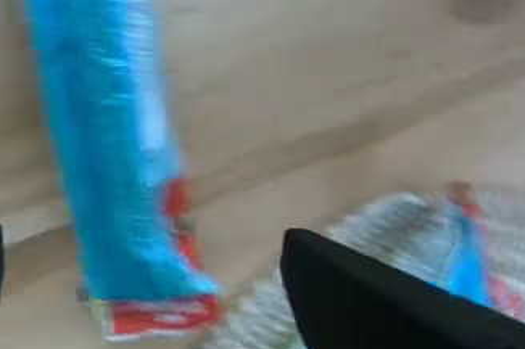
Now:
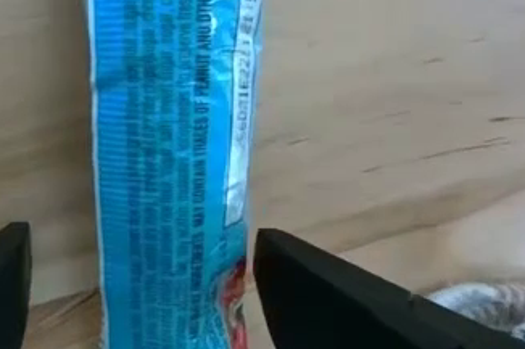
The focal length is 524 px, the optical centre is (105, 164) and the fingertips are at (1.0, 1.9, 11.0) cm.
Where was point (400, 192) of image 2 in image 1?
[323, 122]
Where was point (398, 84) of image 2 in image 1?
[300, 36]
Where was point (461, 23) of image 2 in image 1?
out of view
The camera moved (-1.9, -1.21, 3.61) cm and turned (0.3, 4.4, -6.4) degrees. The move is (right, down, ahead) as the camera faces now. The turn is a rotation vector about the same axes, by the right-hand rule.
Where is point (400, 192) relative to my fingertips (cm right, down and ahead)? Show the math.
In image 1: (323, 122)
Lens distortion: small
With the camera's turn undone = (323, 122) rotated by (-0.3, -4.4, 6.4) degrees = (280, 148)
Parallax in x = 280 - 400 = -120 px
Pixels from centre = 280 - 105 = 175 px
Depth = (focal length · move right - pixels from centre · move ahead) / parallax = (524 · (-1.9) - 175 · 3.61) / (-120) = (-995.6 - 631.75) / (-120) = -1627.35 / (-120) = 13.6 cm
Right of the camera = (x - centre x) · depth / focal length = (400 - 105) · 13.6 / 524 = 7.7 cm
Down from the camera = (y - centre y) · depth / focal length = (192 - 164) · 13.6 / 524 = 0.7 cm
Offset = (right, down, depth) - fingertips = (7.7, 0.7, 13.6) - (1.0, 1.9, 11.0) = (6.7, -1.2, 2.6) cm
Between the fingers? no
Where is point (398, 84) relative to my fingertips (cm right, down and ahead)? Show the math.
In image 1: (300, 36)
Lens distortion: small
With the camera's turn undone = (300, 36) rotated by (-0.3, -4.4, 6.4) degrees = (268, 62)
Parallax in x = 268 - 398 = -130 px
Pixels from centre = 268 - 105 = 163 px
Depth = (focal length · move right - pixels from centre · move ahead) / parallax = (524 · (-1.9) - 163 · 3.61) / (-130) = (-995.6 - 588.43) / (-130) = -1584.03 / (-130) = 12.2 cm
Right of the camera = (x - centre x) · depth / focal length = (398 - 105) · 12.2 / 524 = 6.8 cm
Down from the camera = (y - centre y) · depth / focal length = (84 - 164) · 12.2 / 524 = -1.9 cm
Offset = (right, down, depth) - fingertips = (6.8, -1.9, 12.2) - (1.0, 1.9, 11.0) = (5.8, -3.8, 1.2) cm
Between the fingers? no
